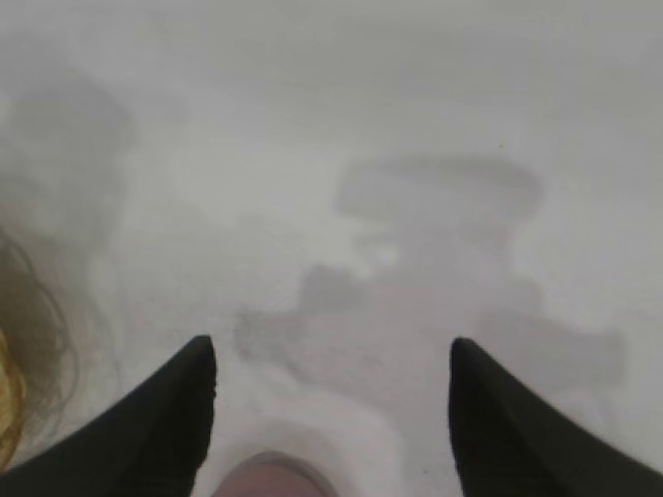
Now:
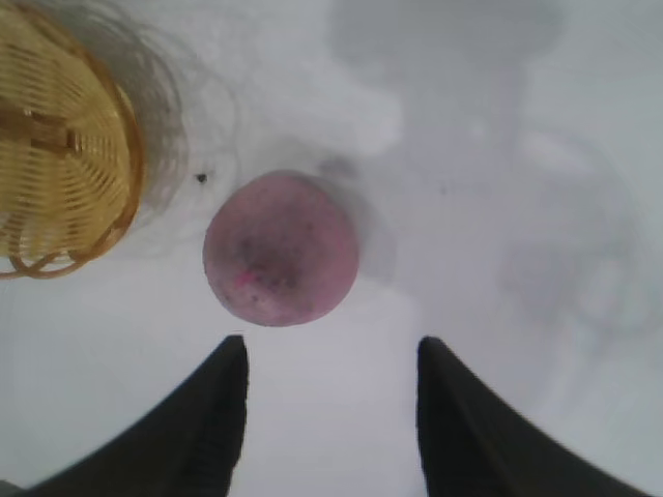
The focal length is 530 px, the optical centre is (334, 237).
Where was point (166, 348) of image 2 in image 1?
out of view
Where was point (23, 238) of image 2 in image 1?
out of view
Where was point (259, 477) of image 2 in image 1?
out of view
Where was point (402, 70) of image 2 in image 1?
[378, 360]
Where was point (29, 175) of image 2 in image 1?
out of view
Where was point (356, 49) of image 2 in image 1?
[336, 341]
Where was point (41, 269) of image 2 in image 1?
out of view
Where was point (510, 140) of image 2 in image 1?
hidden
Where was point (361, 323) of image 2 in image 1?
out of view
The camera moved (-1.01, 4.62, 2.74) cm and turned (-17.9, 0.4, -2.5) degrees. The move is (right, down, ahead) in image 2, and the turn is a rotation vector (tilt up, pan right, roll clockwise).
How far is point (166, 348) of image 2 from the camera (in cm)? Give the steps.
In image 1: out of view, so can't triangulate
Depth ≈ 26.4 cm
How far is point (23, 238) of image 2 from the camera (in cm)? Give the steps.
In image 1: out of view, so can't triangulate
Depth ≈ 23.6 cm
